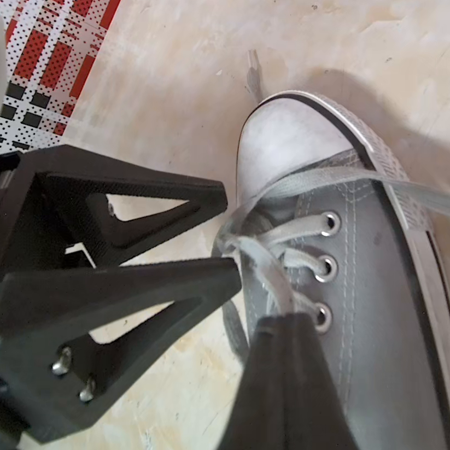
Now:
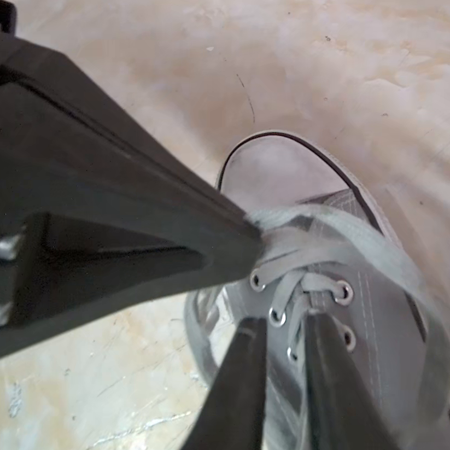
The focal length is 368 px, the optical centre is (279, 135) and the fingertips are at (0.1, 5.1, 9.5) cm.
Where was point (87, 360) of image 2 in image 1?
[188, 402]
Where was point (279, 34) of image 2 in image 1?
[271, 27]
